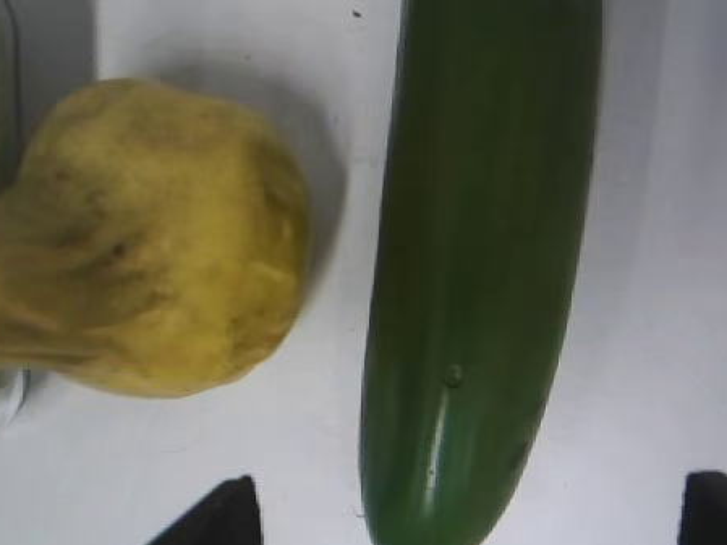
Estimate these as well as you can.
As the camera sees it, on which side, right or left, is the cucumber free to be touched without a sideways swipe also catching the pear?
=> Right.
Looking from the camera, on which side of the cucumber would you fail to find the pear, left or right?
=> Right.
